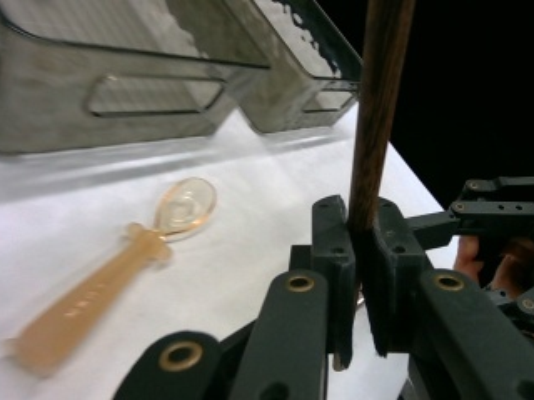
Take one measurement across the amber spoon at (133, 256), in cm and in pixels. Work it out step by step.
Physical size ≈ 13.8 cm
Edge pixels: (23, 365), (207, 184)
Size in the image = √((207 − 23)² + (365 − 184)²) = 258 px
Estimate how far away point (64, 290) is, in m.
0.163
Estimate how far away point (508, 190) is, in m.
0.219
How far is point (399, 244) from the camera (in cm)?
8.2
